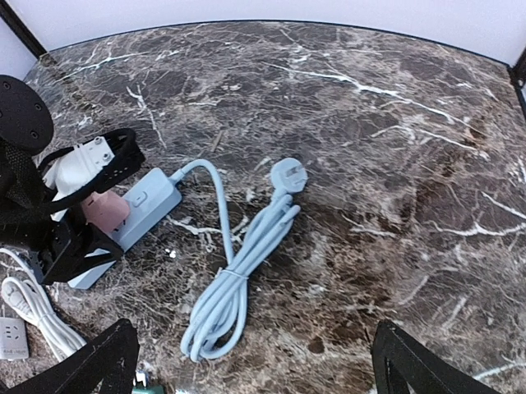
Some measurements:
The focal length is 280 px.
Q: Would the blue power strip at pixel (144, 201) appear on the left or right if this photo were shown mirrored?
A: Right
Q: If a crop mistakenly cut the blue power strip at pixel (144, 201) out of the photo, which half was removed, right or left?
A: Left
